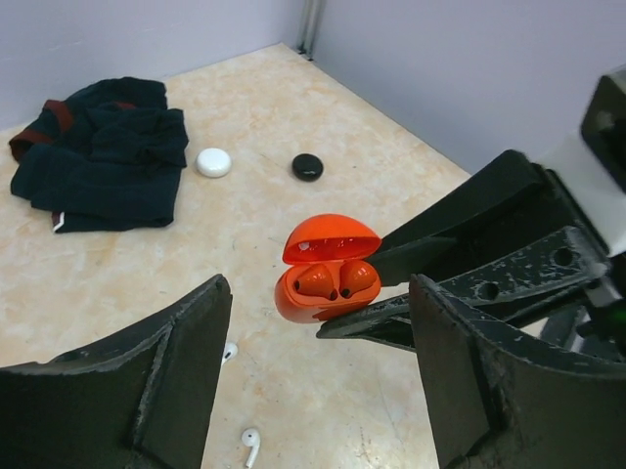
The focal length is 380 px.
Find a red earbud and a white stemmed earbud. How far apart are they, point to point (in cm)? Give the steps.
Red earbud: pixel (357, 276), depth ≈ 16.7 cm
White stemmed earbud: pixel (250, 439), depth ≈ 35.3 cm
Offset across the image ≈ 19.0 cm
Depth offset = 35.3 − 16.7 = 18.6 cm
Total distance = √(offset across the image² + depth offset²) = √(19.0² + 18.6²) = 26.6 cm
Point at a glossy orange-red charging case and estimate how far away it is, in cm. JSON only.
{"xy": [331, 239], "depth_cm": 16.0}
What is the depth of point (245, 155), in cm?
58.6
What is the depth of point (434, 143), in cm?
77.1
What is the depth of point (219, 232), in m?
0.492
